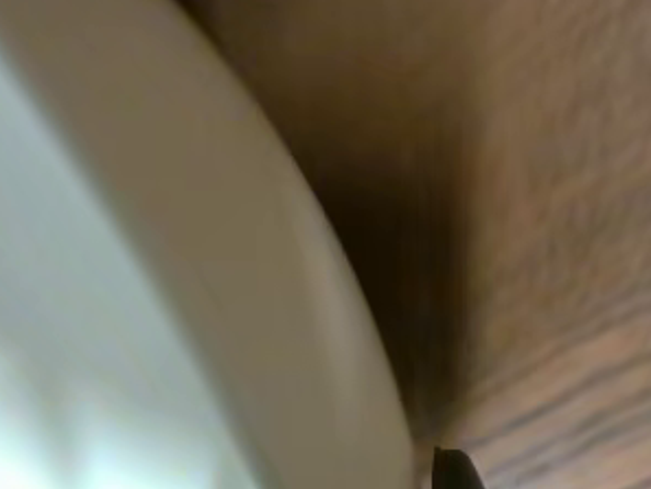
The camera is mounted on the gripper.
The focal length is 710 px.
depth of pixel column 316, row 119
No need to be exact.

The depth is 10 centimeters.

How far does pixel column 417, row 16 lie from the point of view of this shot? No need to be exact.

The camera is 9 centimeters from pixel column 417, row 16.

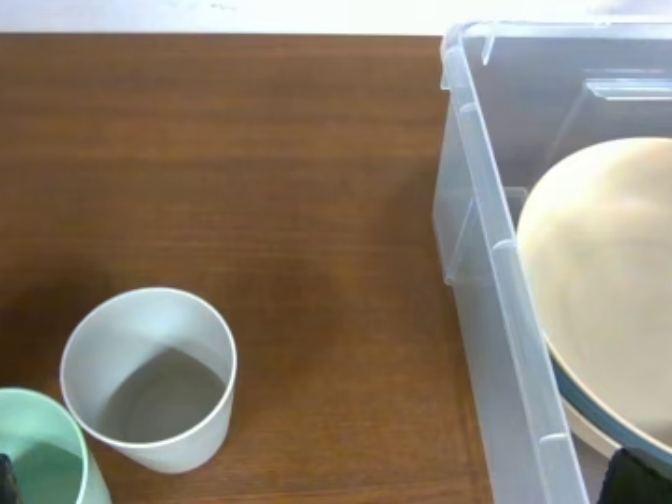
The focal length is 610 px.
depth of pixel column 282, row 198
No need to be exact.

The depth is 43 centimeters.

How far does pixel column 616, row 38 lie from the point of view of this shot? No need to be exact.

The camera is 34 centimeters from pixel column 616, row 38.

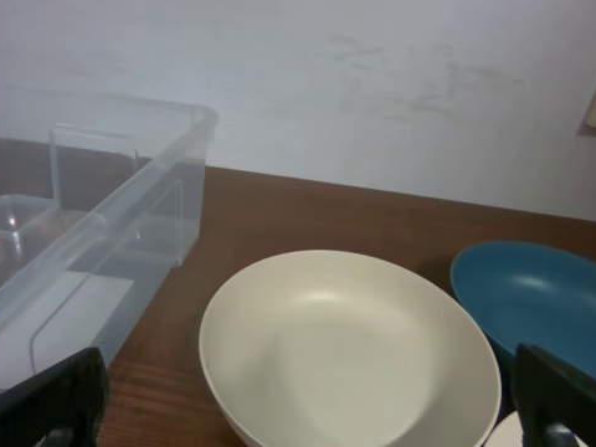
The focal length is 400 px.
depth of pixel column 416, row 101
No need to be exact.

The depth is 55 centimeters.

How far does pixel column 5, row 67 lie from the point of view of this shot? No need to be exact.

The camera is 60 centimeters from pixel column 5, row 67.

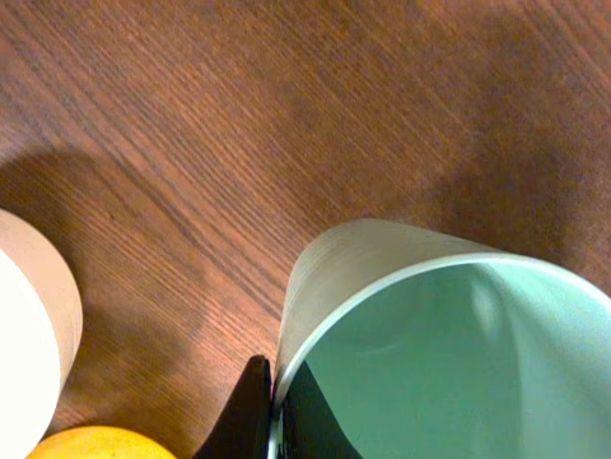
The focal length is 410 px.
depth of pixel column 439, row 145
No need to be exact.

The depth is 18 centimeters.

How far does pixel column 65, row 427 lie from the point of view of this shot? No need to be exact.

The camera is 20 centimeters from pixel column 65, row 427.

